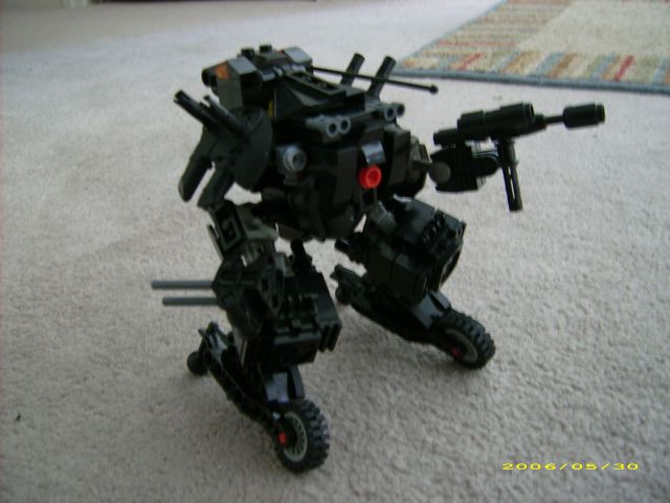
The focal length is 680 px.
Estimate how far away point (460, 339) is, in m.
0.338
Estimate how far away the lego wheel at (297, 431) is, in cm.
30.2
